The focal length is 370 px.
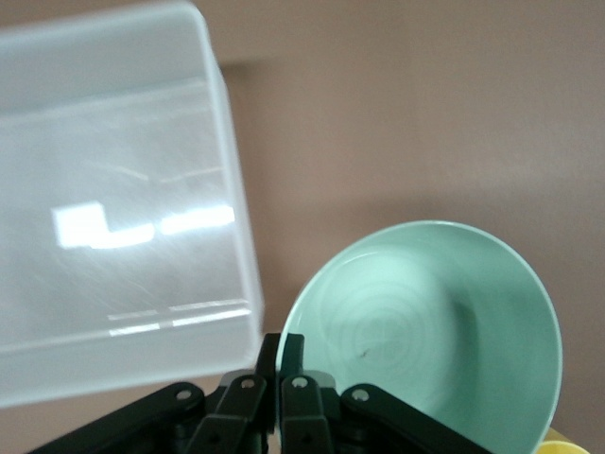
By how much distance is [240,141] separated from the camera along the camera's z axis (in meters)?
0.331

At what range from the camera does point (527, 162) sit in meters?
0.330

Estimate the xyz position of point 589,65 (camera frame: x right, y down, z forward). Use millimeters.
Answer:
(254, -148, 325)

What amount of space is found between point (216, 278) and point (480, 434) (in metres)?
0.239

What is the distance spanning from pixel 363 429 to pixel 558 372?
101 millimetres

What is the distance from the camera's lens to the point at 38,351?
0.341m

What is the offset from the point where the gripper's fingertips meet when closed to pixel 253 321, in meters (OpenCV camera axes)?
(-0.026, 0.000, 0.090)

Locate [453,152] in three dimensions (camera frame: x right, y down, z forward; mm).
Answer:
(133, -71, 330)

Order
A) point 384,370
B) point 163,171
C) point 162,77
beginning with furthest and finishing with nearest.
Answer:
point 163,171 > point 162,77 > point 384,370

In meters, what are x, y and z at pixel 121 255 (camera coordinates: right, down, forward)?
(-0.170, 0.023, 0.336)

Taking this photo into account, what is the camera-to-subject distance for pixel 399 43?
32.6 cm

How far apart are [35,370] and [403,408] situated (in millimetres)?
331

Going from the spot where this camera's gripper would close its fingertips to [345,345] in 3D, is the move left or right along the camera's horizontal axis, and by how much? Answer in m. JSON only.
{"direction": "right", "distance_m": 0.032}

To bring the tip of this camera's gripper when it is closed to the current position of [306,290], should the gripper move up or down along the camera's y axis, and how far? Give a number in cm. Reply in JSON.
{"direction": "up", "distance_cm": 3.5}

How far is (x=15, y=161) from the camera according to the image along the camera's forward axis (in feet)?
1.091

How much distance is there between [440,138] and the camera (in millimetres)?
329

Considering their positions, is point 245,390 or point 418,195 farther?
point 418,195

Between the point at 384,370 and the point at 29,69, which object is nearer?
the point at 384,370

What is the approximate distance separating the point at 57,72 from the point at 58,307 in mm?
207

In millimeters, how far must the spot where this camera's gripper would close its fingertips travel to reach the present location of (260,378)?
46

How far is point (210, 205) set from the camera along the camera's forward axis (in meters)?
0.333

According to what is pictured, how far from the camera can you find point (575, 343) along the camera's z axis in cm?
33.7

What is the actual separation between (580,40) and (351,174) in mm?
236

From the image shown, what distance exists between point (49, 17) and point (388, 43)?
30.5 cm

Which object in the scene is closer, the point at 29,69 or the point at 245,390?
the point at 245,390

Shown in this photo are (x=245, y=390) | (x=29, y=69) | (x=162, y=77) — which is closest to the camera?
(x=245, y=390)

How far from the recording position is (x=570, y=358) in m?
0.337
